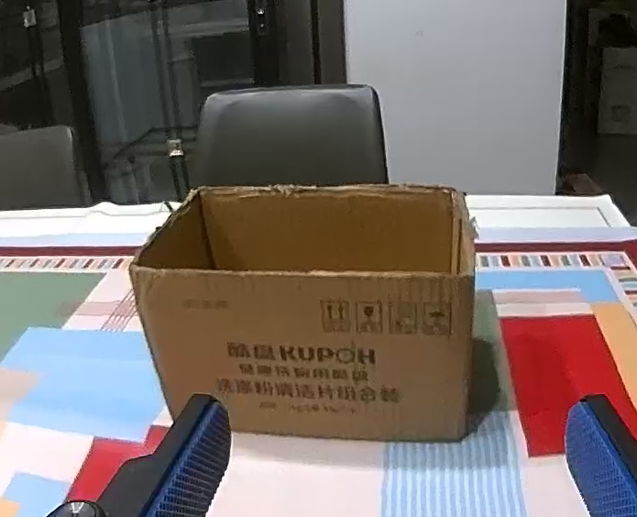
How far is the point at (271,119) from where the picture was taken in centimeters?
107cm, roughly.

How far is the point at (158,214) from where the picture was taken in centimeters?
83cm, roughly.

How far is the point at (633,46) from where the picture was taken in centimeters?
295cm, roughly.

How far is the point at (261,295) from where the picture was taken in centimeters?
35cm, roughly.

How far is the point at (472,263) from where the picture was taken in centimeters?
33cm, roughly.

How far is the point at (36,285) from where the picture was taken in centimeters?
67cm, roughly.

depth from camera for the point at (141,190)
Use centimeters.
I'd estimate 187cm.

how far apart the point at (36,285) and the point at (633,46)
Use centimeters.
Best guess: 352cm.

